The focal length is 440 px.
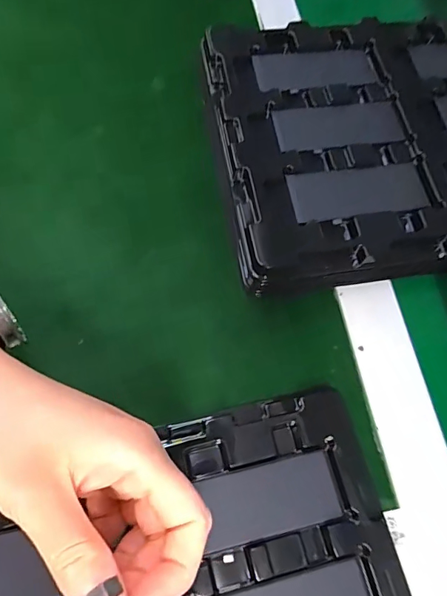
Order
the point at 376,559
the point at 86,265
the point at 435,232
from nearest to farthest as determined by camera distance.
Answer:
1. the point at 376,559
2. the point at 435,232
3. the point at 86,265

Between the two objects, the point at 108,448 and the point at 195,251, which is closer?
the point at 108,448

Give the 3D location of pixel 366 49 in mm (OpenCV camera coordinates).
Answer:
(114, -198, 354)

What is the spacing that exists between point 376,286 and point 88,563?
24.2cm

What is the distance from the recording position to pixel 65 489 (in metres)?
0.173

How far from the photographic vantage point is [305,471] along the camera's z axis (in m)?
0.261

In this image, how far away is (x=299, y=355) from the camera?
0.297m

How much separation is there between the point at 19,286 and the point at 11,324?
83 mm

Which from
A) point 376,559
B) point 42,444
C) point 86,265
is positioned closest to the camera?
point 42,444

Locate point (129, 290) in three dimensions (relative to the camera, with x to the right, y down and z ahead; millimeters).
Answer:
(-67, -6, 314)

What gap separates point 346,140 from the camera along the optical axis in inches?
12.40

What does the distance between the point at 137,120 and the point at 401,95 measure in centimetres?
20.9

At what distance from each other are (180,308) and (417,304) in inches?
7.20

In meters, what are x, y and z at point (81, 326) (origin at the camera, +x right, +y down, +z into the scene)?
(-0.095, 0.019, 0.297)

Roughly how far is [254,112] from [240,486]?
0.252 metres

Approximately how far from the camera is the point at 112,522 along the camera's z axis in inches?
8.58

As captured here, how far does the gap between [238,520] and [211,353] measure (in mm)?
101

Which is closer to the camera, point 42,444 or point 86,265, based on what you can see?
point 42,444

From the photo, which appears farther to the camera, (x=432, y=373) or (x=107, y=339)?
(x=432, y=373)

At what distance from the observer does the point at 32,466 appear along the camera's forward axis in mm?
173

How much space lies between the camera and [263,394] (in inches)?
11.22

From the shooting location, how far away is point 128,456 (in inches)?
7.08

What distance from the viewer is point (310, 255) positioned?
0.277m
